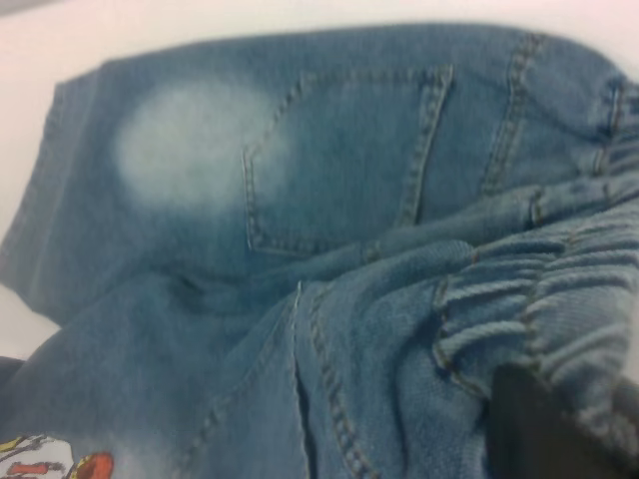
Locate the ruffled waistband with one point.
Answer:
(540, 298)

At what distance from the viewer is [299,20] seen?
475 millimetres
